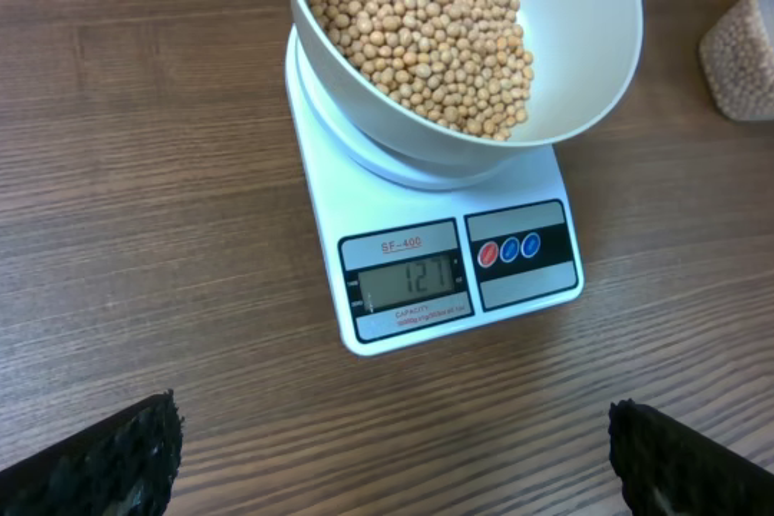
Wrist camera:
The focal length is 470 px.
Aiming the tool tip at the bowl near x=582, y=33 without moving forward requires 0.092 m right and 0.072 m up.
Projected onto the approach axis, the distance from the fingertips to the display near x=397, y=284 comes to 0.144 m.
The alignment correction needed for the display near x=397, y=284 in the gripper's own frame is 0.005 m left and 0.048 m down.
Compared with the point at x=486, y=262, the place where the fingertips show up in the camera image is lower.
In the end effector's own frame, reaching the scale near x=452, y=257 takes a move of 0.025 m right, 0.040 m down and 0.161 m forward.
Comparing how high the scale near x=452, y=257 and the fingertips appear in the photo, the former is higher.
